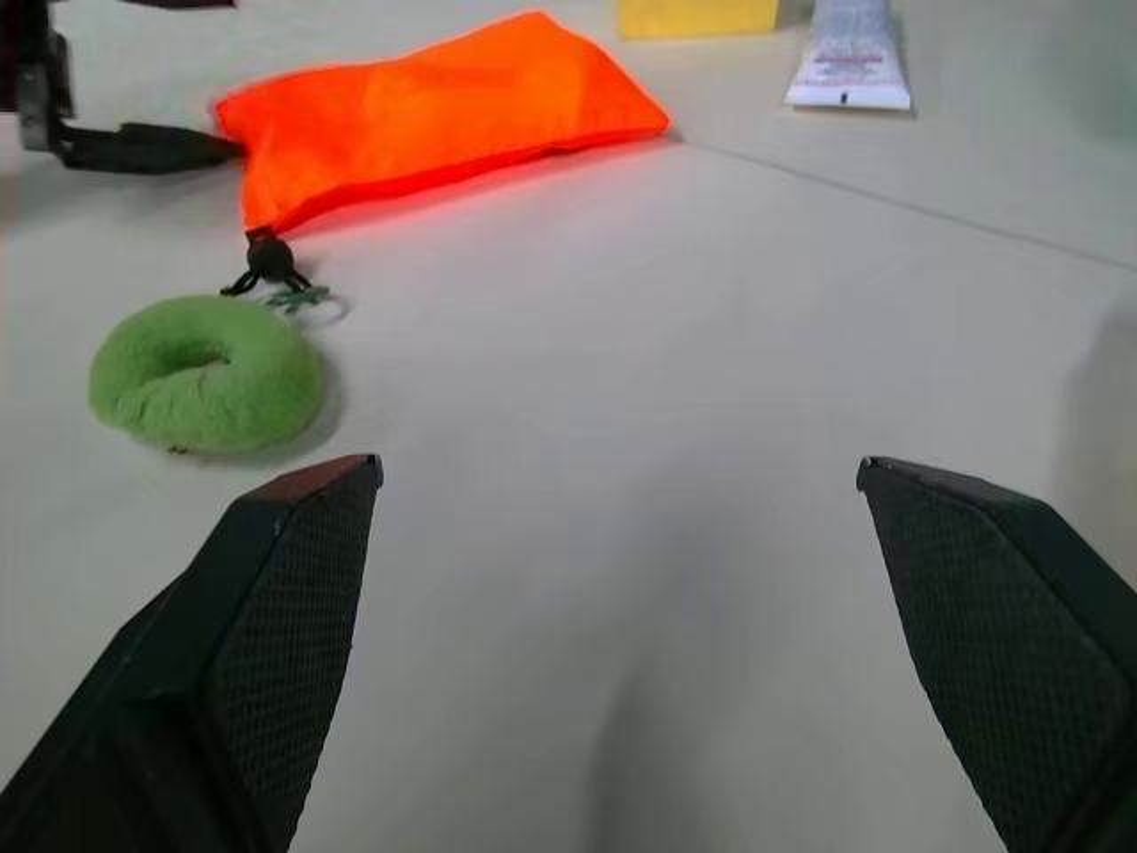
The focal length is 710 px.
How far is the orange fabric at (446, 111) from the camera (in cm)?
32.9
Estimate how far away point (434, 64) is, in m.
0.35
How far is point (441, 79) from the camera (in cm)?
32.7
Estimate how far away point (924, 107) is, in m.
0.35
